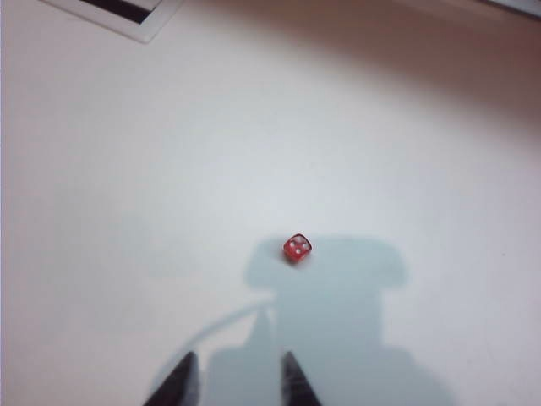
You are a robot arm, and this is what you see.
Along the tool axis, the tiny red die near column 296, row 247 sits beyond the tool tip by 10.3 cm.
To be in line with the tiny red die near column 296, row 247, the fingertips should slide 1.8 cm right.
